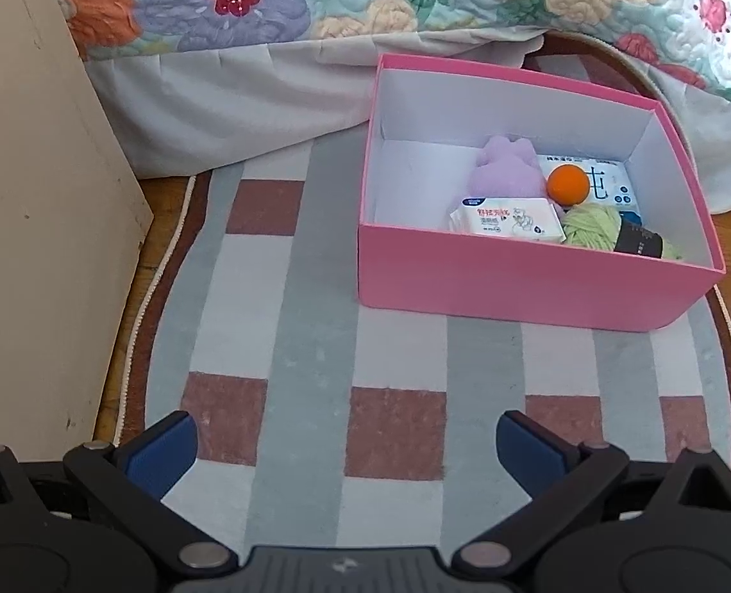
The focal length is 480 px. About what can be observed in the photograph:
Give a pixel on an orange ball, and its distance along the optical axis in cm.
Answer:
(569, 184), 39.1 cm

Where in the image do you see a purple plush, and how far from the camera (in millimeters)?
[504,173], 416 millimeters

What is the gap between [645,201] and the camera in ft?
1.38

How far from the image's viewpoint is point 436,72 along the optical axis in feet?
1.31

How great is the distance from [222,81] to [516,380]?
1.203 feet

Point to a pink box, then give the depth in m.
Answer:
(517, 288), 0.337 m

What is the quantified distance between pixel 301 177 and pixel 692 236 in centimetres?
36.9

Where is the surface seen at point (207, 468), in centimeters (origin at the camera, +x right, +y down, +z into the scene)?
(-11.4, 12.5, 31.8)

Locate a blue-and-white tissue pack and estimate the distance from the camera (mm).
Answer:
(610, 186), 431 mm

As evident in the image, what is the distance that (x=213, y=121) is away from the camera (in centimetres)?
41.8

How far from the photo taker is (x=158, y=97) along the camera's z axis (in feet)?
1.25

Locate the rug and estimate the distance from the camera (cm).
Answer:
[312,326], 37.9 cm

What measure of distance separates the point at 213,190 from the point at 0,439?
31.2 centimetres

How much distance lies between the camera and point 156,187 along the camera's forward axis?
17.98 inches

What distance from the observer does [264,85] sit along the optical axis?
0.41 m

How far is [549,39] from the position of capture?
43.5cm

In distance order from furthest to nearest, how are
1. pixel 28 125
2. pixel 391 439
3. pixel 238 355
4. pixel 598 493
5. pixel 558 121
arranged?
pixel 558 121 > pixel 238 355 > pixel 391 439 > pixel 28 125 > pixel 598 493

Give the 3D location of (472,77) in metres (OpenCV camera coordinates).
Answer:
(0.100, -0.201, 0.399)

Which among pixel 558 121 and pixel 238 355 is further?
pixel 558 121

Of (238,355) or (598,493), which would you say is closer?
(598,493)

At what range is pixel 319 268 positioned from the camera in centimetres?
40.7

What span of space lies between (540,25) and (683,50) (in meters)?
0.15

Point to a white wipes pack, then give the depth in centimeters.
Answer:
[508,221], 36.5 centimeters
